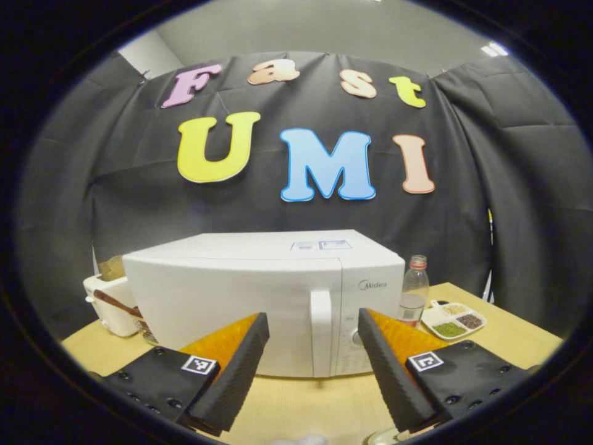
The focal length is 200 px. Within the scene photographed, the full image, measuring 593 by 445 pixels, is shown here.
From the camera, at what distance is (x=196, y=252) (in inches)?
11.02

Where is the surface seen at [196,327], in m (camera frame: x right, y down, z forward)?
(-0.149, 0.171, 0.223)

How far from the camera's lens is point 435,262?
73.9 centimetres

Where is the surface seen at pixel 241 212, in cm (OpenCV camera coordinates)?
(-20.0, -4.0, 70.2)

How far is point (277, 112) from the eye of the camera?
72.7cm

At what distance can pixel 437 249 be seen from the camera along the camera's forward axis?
747 millimetres

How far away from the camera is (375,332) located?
100 millimetres

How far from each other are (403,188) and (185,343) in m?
0.929

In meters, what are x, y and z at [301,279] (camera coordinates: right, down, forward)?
(0.005, 0.072, 0.212)

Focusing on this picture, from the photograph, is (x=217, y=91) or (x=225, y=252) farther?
(x=217, y=91)

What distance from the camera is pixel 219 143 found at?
707mm

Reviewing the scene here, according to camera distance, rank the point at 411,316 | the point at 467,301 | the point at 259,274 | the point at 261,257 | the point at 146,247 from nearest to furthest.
the point at 259,274 → the point at 261,257 → the point at 411,316 → the point at 467,301 → the point at 146,247

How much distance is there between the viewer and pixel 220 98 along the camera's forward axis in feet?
2.327

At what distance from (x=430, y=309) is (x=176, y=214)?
0.948 m

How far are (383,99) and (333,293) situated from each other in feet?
3.523

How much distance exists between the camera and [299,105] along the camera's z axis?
73.5cm

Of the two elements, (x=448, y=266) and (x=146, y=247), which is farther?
(x=448, y=266)

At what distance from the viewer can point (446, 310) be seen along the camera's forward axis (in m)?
0.399

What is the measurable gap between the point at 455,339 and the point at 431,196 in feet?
2.339

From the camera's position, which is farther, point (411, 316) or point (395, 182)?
point (395, 182)

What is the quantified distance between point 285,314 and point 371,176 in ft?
2.329

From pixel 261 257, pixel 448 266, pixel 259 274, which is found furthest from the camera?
pixel 448 266

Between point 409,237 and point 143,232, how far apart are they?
1128 mm
